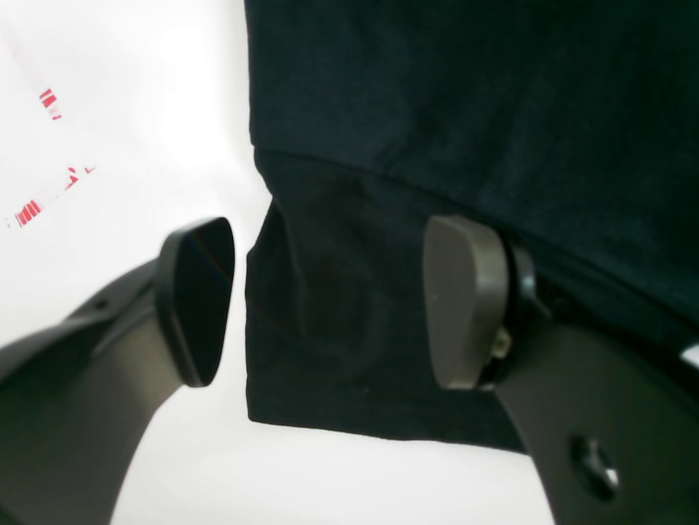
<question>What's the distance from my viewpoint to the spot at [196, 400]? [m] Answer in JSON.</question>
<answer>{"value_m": 0.228}</answer>
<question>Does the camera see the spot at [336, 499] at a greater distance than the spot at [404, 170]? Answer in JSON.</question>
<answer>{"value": true}</answer>
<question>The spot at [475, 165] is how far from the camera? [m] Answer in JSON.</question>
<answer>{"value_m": 0.138}</answer>
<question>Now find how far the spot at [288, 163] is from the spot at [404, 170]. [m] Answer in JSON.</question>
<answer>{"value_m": 0.044}</answer>
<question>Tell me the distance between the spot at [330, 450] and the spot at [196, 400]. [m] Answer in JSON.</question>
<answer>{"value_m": 0.084}</answer>
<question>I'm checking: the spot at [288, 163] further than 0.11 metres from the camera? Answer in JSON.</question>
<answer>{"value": true}</answer>
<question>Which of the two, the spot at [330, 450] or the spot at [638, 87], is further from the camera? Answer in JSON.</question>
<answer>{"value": "spot at [330, 450]"}</answer>
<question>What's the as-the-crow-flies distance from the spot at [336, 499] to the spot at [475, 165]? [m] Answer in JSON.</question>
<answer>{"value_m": 0.193}</answer>
